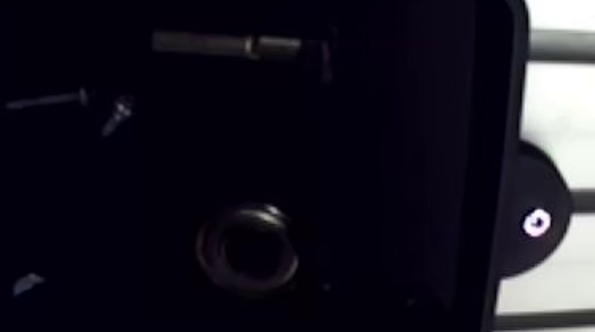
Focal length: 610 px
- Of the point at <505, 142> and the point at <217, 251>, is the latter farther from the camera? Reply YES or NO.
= YES
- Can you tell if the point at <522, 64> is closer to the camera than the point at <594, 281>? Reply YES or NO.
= YES
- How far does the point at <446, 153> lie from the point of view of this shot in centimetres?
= 16.6
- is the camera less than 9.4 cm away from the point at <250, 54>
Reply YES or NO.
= NO
